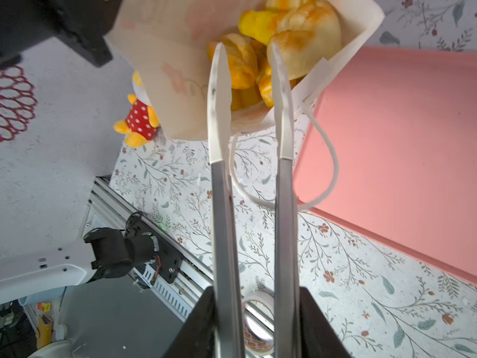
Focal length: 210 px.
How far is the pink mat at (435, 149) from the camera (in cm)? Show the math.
Physical span ≈ 28.6 cm
Opposite edges: (433, 265), (438, 51)
Span in the image = sqrt((438 - 433)^2 + (265 - 51)^2) = 214 px
Depth = focal length * physical span / span in the image = 210 * 28.6 / 214 = 28.1 cm
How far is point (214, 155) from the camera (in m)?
0.097
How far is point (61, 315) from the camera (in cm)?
66.5
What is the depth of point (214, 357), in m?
0.074
